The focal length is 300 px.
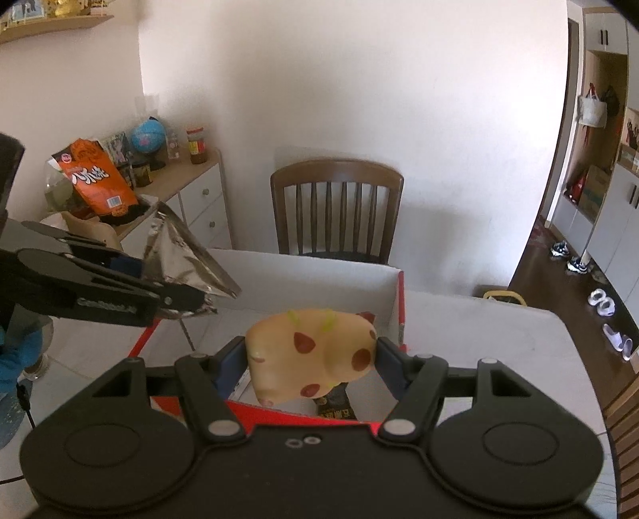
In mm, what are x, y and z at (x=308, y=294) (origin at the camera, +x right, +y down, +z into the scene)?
(-8, 29, 416)

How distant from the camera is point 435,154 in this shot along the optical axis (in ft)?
2.99

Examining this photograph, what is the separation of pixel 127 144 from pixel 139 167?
200 mm

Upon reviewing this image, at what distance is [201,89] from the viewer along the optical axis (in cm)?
89.1

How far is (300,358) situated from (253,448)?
7.3 cm

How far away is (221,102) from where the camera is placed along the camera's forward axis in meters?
0.92

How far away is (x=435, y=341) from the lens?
1.327 feet

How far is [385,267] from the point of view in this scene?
1.204 feet

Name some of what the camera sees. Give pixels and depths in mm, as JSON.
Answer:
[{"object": "orange snack bag", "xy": [95, 180], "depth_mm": 539}, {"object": "dark packet", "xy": [335, 407], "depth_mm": 300}, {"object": "white table", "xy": [479, 331], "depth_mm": 412}, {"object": "white sideboard", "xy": [191, 199], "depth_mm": 903}, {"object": "wooden chair", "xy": [343, 171], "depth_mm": 955}]

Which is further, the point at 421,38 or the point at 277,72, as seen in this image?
the point at 277,72

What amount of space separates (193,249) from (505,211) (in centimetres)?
115.1

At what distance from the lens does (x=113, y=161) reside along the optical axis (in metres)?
0.83

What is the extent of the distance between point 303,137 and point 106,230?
2.324 feet

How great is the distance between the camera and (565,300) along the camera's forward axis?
1508mm

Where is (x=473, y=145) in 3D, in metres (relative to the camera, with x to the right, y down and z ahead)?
(0.552, -0.444, 0.854)

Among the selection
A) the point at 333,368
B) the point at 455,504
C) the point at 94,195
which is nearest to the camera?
the point at 455,504

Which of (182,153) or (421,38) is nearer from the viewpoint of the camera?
(421,38)

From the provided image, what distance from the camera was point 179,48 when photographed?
78.4 cm
